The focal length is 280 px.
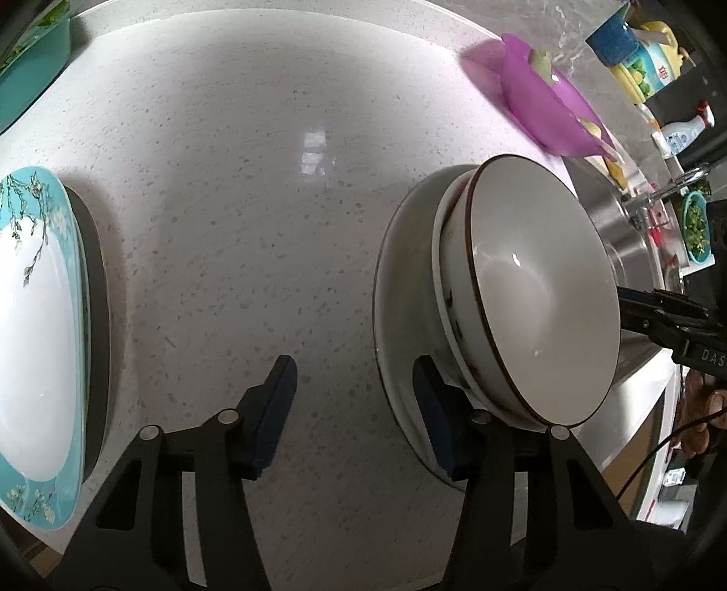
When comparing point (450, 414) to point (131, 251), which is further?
point (131, 251)

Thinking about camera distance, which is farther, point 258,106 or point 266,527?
point 258,106

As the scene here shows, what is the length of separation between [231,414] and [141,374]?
0.070 metres

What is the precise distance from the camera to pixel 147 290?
11.2 cm

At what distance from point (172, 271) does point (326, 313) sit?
81 mm

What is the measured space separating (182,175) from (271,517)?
0.621 ft

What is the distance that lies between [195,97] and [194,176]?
7.7cm

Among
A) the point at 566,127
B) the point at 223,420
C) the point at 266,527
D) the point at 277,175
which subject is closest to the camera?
the point at 223,420

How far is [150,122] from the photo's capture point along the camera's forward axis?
125 mm

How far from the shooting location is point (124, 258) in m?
0.110

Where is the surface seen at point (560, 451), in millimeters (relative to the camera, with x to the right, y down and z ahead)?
(58, 45, 56)

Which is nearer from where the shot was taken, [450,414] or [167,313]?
[450,414]

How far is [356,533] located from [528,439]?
0.374 feet

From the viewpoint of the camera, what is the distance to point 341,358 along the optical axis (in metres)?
0.137

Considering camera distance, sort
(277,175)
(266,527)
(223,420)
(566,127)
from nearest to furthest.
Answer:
(223,420) < (266,527) < (277,175) < (566,127)

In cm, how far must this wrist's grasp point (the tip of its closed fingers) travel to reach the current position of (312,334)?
2.6

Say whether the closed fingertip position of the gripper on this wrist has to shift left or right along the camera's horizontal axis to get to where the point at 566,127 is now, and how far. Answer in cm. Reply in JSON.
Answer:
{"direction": "right", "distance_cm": 28.1}

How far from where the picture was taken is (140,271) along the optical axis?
112 millimetres

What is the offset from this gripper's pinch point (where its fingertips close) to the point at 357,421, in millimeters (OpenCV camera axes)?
(1, 30, 4)

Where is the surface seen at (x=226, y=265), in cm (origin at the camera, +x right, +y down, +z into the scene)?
(-6.3, -1.4, 12.7)

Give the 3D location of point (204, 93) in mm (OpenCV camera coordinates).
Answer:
(-108, -143, 141)

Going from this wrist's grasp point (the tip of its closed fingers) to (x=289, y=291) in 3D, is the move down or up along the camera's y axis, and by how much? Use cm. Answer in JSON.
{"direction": "up", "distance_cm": 3.6}

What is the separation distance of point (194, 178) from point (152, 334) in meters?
0.086

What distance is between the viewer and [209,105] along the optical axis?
14.1cm

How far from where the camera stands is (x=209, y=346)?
117mm

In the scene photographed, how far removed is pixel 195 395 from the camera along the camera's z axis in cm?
11.0

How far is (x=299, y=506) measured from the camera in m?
0.112
